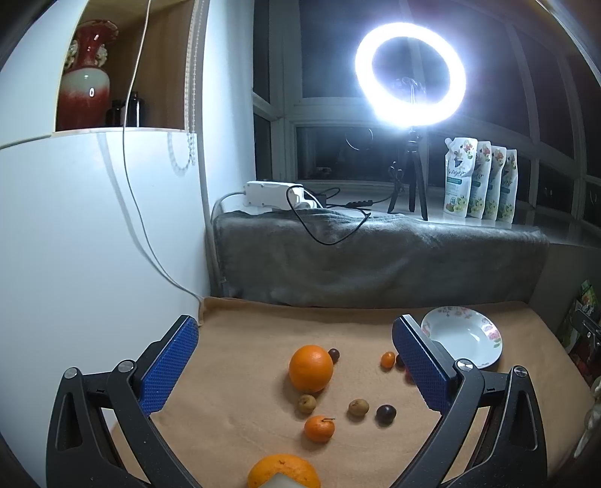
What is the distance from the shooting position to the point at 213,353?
36.1 cm

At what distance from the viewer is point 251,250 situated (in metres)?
0.463

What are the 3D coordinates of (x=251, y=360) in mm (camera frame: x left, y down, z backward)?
(75, 187, -351)

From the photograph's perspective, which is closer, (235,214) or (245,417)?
(245,417)

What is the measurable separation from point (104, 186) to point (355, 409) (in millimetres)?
433

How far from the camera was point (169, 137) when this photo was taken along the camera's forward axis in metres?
0.319

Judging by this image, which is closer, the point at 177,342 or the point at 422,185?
the point at 177,342

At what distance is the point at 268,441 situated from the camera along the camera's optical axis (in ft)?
0.701

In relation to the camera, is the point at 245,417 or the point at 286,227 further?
the point at 286,227

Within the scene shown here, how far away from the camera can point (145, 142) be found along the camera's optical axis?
268mm

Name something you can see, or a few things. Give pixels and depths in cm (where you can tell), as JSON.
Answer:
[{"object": "small tangerine", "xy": [318, 428], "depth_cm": 21.0}, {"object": "dark grape", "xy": [333, 354]}, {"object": "kumquat", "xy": [387, 359], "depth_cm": 31.9}, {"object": "tan cloth", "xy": [244, 375], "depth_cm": 32.0}, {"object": "dark plum", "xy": [386, 413], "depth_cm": 22.7}]

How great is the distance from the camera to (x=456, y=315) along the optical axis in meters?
0.381

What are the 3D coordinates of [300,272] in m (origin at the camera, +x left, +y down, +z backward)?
(-0.009, 0.044, -0.443)

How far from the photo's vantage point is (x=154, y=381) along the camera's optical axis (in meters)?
0.062

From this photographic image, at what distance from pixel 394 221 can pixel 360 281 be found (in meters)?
0.130

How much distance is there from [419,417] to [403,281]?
9.97 inches

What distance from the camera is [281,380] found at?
0.315 meters

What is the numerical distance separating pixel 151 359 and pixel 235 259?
0.414 metres
